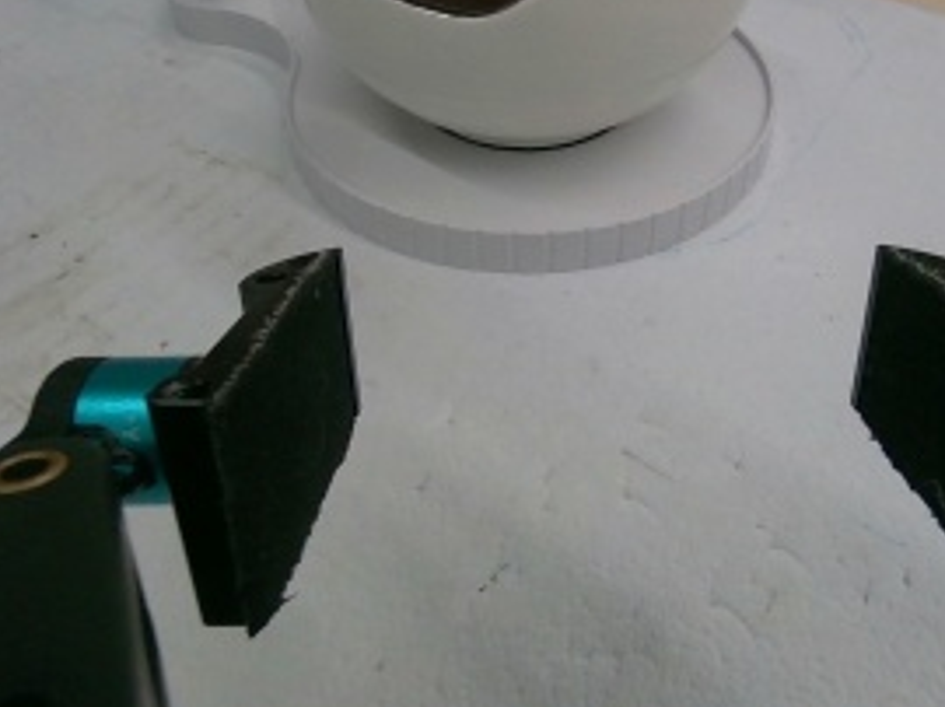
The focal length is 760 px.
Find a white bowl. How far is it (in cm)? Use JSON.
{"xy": [526, 75], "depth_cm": 18.7}
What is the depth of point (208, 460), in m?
0.075
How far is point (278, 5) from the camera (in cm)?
29.7
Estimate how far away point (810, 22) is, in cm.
31.2
